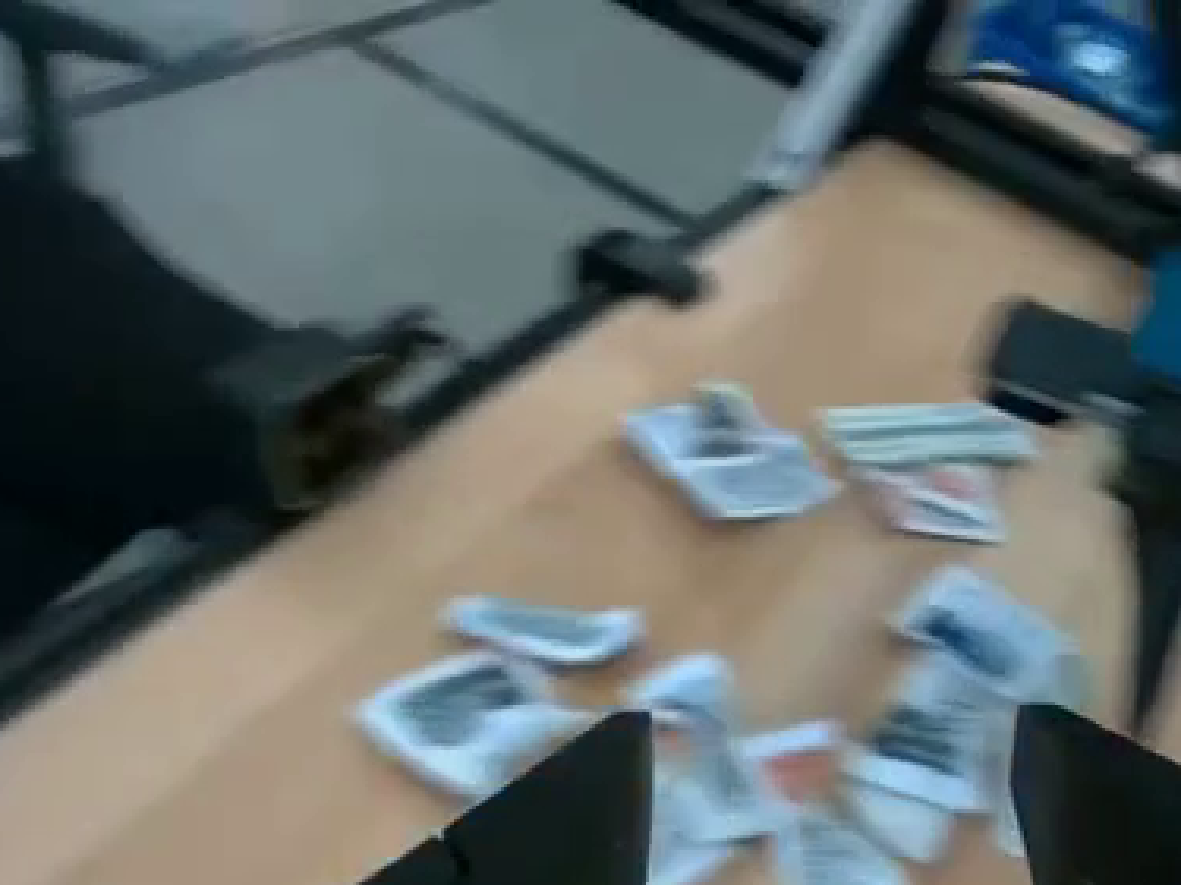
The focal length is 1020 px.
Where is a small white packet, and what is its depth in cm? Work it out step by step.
Position in the image: (555, 634)
Opposite edges: (444, 623), (638, 640)
Size in the image = sqrt((638 - 444)**2 + (640 - 623)**2) = 195 px
Physical size ~ 6.0 cm
Distance = focal length * physical size / size in the image = 1020 * 6.0 / 195 = 31.4 cm
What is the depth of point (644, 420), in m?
0.38
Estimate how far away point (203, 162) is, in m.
1.76
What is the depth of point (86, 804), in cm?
26.0
